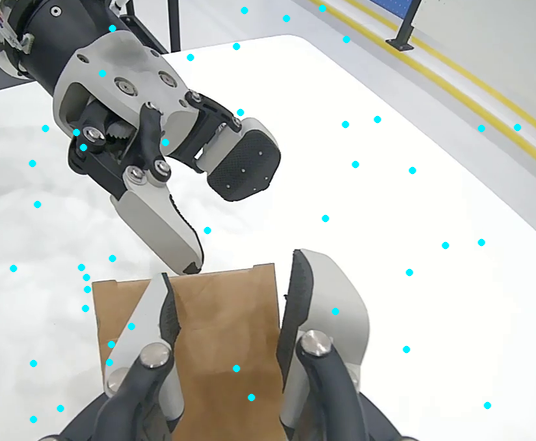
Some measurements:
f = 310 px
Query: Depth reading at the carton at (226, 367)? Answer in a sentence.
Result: It's roughly 127 millimetres from the lens.
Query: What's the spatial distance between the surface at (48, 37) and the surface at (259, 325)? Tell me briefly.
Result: About 174 millimetres.
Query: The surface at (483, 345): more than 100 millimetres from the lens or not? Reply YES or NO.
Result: YES
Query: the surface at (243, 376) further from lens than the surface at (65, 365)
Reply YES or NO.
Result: NO
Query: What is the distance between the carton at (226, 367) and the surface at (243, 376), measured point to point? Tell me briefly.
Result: roughly 8 millimetres
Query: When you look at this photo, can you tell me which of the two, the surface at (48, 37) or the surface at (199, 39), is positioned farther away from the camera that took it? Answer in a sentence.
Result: It would be the surface at (199, 39).
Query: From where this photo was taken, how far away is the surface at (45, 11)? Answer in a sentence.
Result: It's about 151 millimetres away.
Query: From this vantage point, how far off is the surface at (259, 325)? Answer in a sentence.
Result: It's 135 millimetres away.
